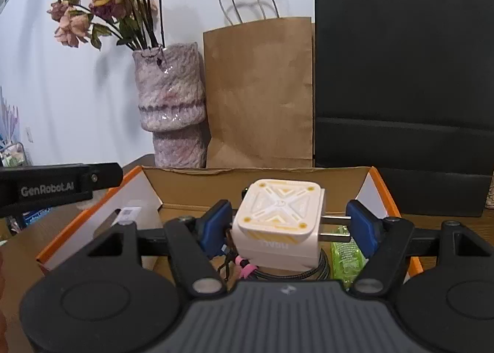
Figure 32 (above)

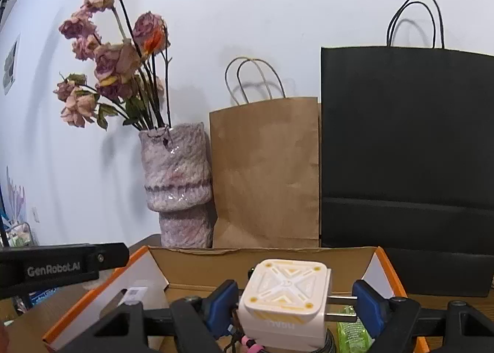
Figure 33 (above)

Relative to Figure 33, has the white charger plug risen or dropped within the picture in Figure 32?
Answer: risen
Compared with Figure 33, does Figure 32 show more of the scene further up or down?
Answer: down
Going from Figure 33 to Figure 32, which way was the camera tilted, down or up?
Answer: down
